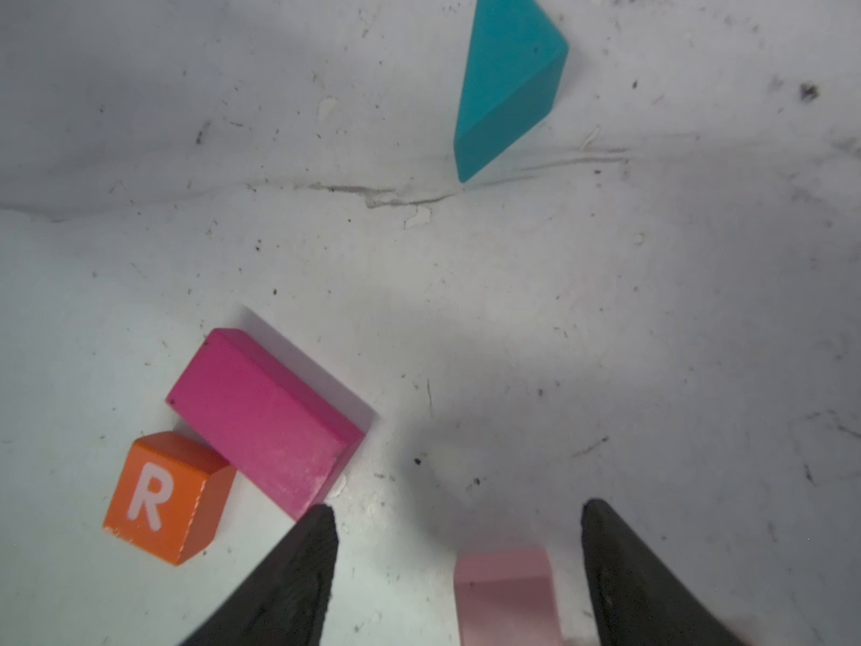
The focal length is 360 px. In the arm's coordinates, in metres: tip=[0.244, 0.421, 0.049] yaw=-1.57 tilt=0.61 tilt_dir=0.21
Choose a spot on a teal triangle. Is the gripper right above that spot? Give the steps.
Teal triangle: at (520, 48)
Where the gripper would land: (462, 483)
Error right in the picture ≈ 0.020 m
Error up in the picture ≈ 0.120 m
Picture right, in the arm's axes = (cos(yaw), sin(yaw)) = (cos(-1.57), sin(-1.57)) = (0.001, -1.000)
Picture up, in the arm's axes = (-sin(yaw), cos(yaw)) = (1.000, 0.001)
Move = error right × picture right + error up × picture up = 0.020 × (0.001, -1.000) + 0.120 × (1.000, 0.001) = (0.120, -0.020) m
Target = tip + move = (0.244, 0.421) + (0.120, -0.020) = (0.364, 0.401) m
Length of the move = √(0.120² + (-0.020)²) = 0.122 m
Lined up (within 0.02 m)? 0.122 ≥ 0.02, so no
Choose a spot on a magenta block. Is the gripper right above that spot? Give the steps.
Magenta block: at (240, 398)
Where the gripper would land: (462, 483)
Error right in the picture ≈ -0.071 m
Error up in the picture ≈ 0.027 m
Picture right, in the arm's axes = (cos(yaw), sin(yaw)) = (cos(-1.57), sin(-1.57)) = (0.001, -1.000)
Picture up, in the arm's axes = (-sin(yaw), cos(yaw)) = (1.000, 0.001)
Move = error right × picture right + error up × picture up = -0.071 × (0.001, -1.000) + 0.027 × (1.000, 0.001) = (0.027, 0.071) m
Target = tip + move = (0.244, 0.421) + (0.027, 0.071) = (0.271, 0.492) m
Length of the move = √(0.027² + 0.071²) = 0.076 m
Lined up (within 0.02 m)? 0.076 ≥ 0.02, so no
